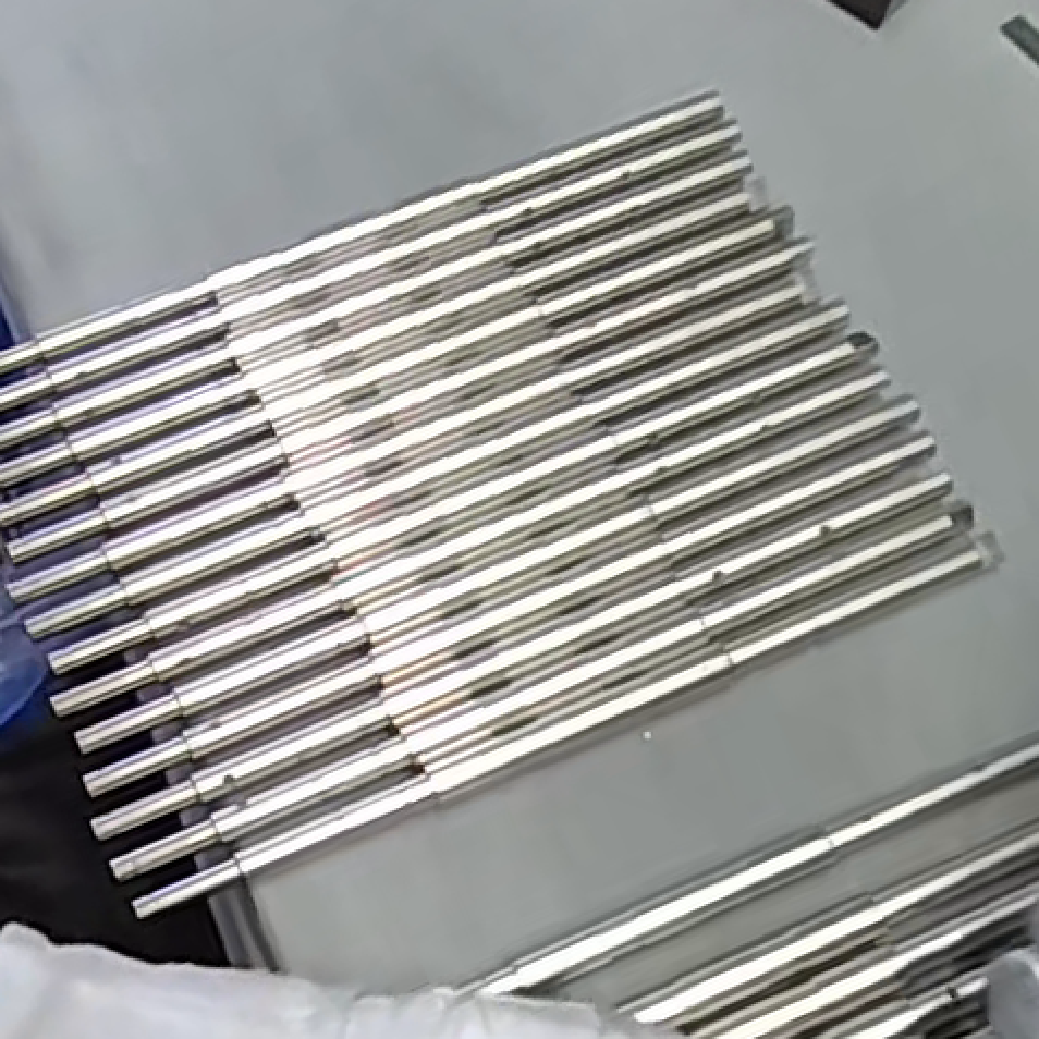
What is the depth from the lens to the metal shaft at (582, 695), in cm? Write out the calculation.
Edge pixels: (116, 874), (968, 521)
Real size across the line of sight ≈ 20.6 cm
Apparent size = √((968 - 116)² + (874 - 521)²) = 922 px
Focal length ≈ 1300 px
Depth = focal length × real size / apparent size = 1300 × 20.6 / 922 = 29.0 cm
